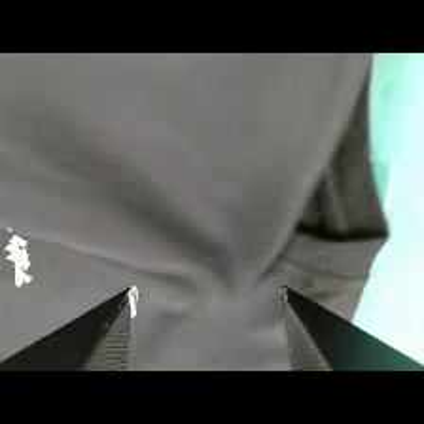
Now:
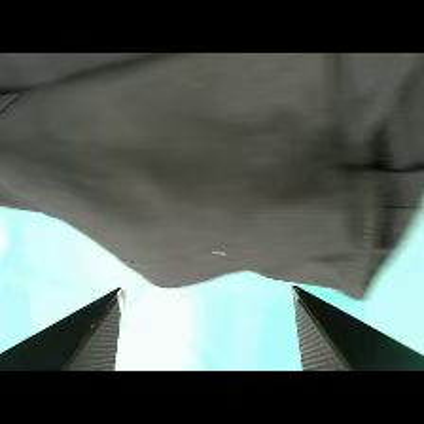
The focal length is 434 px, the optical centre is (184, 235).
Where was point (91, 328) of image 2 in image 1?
on the gripper
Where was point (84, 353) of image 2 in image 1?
on the gripper
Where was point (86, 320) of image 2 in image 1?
on the gripper
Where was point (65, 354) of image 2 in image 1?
on the gripper
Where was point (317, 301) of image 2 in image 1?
on the gripper
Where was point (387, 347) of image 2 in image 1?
on the gripper
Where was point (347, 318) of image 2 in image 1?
on the gripper
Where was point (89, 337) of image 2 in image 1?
on the gripper
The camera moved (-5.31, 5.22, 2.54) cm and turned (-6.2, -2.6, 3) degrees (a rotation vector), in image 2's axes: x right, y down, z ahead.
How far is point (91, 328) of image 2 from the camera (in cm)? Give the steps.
Same point in image 1: it moves with the camera, so can't triangulate
Depth ≈ 13.2 cm
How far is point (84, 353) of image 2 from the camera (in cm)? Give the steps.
Same point in image 1: it moves with the camera, so can't triangulate
Depth ≈ 12.7 cm
